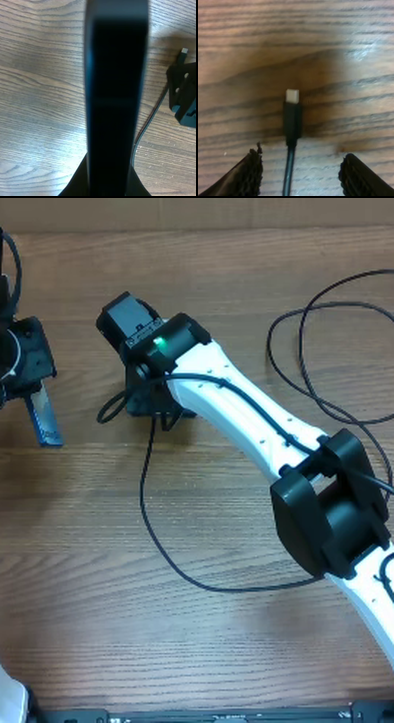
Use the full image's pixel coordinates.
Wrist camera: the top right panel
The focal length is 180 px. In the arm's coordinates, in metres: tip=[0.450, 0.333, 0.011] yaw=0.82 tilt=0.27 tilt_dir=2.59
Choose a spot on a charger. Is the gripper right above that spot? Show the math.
Charger: at (291, 117)
Going straight down, the gripper lands at: (306, 151)
Error right in the image: about -0.008 m
Error up in the image: about 0.022 m
Image right, in the arm's axes = (cos(yaw), sin(yaw)) = (cos(0.82), sin(0.82)) = (0.682, 0.731)
Image up, in the arm's axes = (-sin(yaw), cos(yaw)) = (-0.731, 0.682)
Move = error right * image right + error up * image up = -0.008 * (0.682, 0.731) + 0.022 * (-0.731, 0.682) = (-0.022, 0.009) m
New position = tip + move = (0.450, 0.333) + (-0.022, 0.009) = (0.428, 0.342) m
Length of the move = sqrt((-0.022)^2 + 0.009^2) = 0.024 m
Lined up (within 0.02 m)? 0.024 >= 0.02, so no
